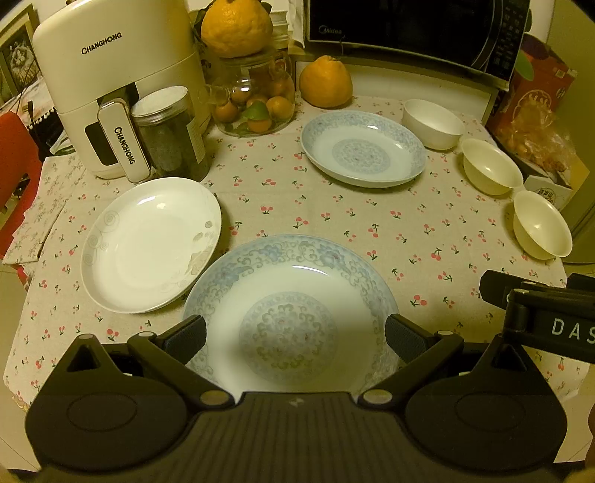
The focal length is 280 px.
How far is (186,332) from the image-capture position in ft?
0.379

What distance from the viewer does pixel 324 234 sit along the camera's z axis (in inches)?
11.36

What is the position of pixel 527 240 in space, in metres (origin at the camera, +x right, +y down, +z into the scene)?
(0.289, -0.015, 0.254)

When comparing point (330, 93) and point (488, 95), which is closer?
point (330, 93)

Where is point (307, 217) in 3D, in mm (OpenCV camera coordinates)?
(13, -38, 299)

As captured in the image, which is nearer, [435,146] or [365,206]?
[365,206]

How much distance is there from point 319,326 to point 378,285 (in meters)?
0.059

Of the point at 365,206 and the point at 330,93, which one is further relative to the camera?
the point at 330,93

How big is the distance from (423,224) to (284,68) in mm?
358

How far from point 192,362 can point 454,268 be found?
0.274m

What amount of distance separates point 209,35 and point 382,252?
342mm

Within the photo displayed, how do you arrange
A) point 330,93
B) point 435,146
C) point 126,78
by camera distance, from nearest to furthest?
point 126,78
point 435,146
point 330,93

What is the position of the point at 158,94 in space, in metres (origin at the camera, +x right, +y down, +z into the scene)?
(-0.162, -0.187, 0.259)

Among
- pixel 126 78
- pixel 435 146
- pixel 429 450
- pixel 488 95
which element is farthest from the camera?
pixel 488 95

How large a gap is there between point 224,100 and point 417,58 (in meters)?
0.420

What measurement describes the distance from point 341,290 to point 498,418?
20.1 centimetres

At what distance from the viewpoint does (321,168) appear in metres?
0.319

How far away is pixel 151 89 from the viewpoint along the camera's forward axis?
26.6cm

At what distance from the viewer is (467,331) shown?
0.225 meters

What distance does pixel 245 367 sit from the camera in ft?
0.677

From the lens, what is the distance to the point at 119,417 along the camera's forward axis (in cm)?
4.5

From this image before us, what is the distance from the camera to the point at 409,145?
1.190 ft

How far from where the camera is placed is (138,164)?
286mm
